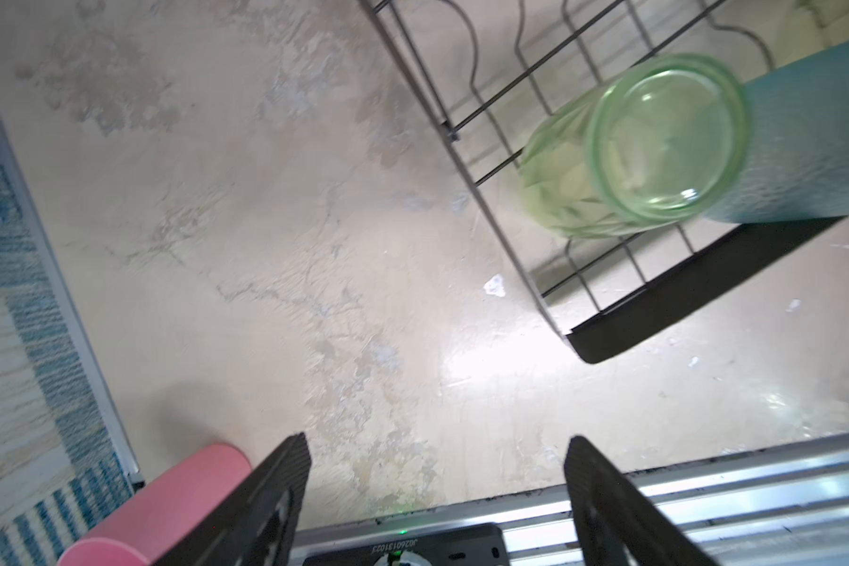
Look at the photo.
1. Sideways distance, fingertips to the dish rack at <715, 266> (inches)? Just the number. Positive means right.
+7.0
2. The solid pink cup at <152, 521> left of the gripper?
Yes
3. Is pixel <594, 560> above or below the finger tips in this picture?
Below
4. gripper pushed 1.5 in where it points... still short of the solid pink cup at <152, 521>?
Yes
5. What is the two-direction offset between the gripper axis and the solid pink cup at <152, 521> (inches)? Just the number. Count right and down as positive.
[-7.4, +5.9]
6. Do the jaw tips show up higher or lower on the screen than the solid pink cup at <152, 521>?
Higher
